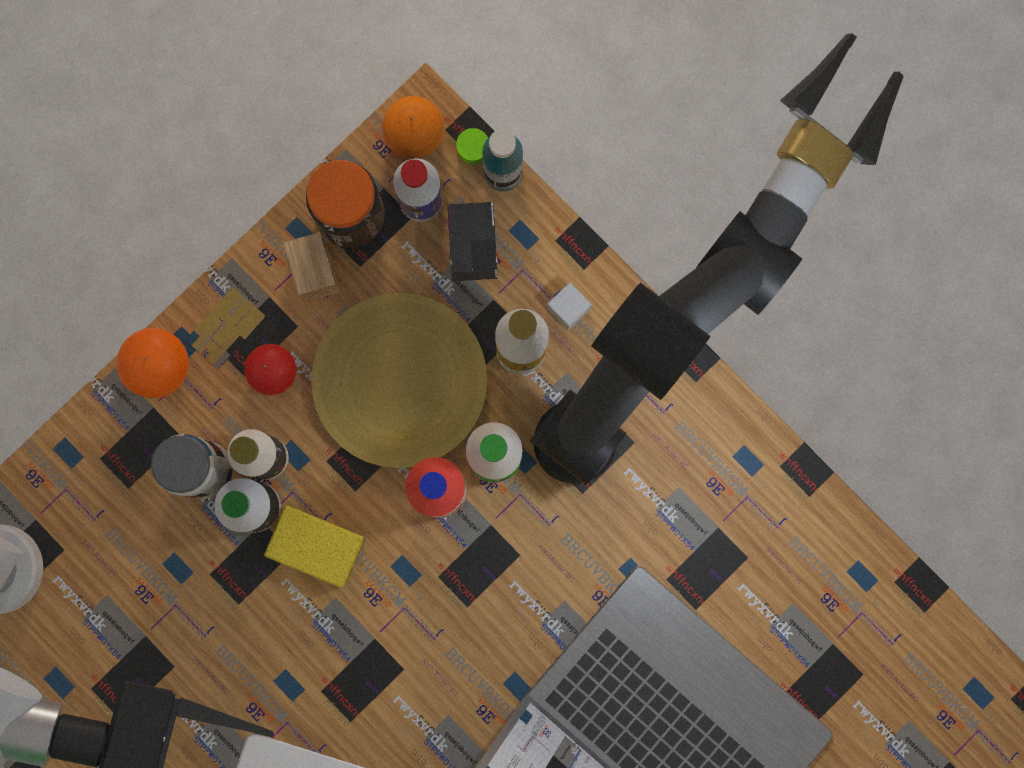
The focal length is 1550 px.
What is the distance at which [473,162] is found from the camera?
189.2cm

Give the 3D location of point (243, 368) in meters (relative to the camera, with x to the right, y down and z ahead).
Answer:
(-0.324, -0.019, 1.877)

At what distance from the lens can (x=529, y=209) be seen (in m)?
1.90

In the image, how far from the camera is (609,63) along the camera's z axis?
2.74 meters

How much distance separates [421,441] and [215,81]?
1145 millimetres

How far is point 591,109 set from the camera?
2735mm

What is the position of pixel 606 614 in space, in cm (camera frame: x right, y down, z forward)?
(11.2, 27.2, 183.7)

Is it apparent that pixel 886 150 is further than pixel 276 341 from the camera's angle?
Yes

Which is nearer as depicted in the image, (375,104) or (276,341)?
(276,341)

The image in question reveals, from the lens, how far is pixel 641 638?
6.017 feet

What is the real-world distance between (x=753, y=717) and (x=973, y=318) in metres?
1.14

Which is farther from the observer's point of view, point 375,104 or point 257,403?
point 375,104

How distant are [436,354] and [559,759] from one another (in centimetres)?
49.7

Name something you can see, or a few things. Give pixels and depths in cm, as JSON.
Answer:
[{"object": "sponge", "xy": [314, 546], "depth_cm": 181.7}, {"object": "block", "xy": [311, 267], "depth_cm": 183.2}]

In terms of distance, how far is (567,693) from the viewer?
5.993 feet

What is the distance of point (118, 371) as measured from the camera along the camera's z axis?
5.976ft

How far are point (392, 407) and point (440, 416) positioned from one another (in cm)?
5.9

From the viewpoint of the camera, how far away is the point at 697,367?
187.8 centimetres
